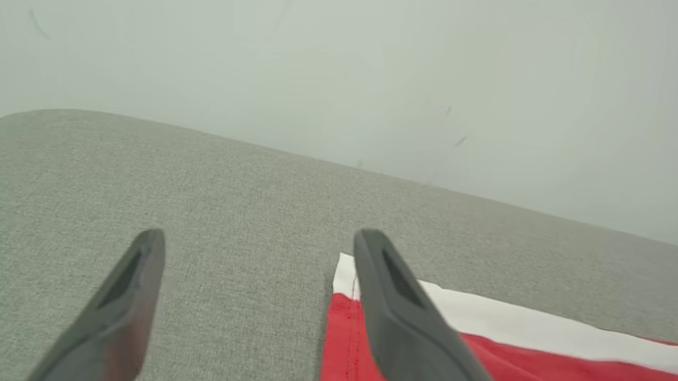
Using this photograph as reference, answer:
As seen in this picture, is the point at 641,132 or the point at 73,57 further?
the point at 641,132

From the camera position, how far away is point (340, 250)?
1.050 feet

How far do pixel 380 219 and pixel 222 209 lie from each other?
0.12 metres

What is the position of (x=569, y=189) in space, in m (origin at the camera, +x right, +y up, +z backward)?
(0.300, 0.001, -0.688)

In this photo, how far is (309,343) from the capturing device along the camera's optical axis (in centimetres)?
24.6

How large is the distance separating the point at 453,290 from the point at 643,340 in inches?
4.40

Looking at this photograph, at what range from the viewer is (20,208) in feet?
0.90

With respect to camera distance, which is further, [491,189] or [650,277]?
[491,189]

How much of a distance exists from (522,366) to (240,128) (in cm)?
45.1

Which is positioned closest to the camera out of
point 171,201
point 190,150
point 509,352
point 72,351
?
point 72,351

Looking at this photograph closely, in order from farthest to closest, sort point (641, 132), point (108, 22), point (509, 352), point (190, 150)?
point (641, 132) → point (108, 22) → point (190, 150) → point (509, 352)

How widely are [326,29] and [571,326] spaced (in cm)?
40.4

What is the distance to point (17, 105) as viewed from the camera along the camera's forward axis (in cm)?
57.3

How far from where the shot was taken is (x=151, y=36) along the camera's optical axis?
551mm

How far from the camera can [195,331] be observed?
0.23 meters

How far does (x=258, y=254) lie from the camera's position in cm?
29.2

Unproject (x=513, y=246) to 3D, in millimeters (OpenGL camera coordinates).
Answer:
(133, -44, -399)

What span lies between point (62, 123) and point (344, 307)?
307 mm

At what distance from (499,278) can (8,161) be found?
1.194 feet

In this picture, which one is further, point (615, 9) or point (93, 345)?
point (615, 9)

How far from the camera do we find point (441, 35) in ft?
1.91

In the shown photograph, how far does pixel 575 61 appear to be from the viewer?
0.61 meters

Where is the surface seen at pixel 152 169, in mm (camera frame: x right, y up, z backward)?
(-144, 16, -349)
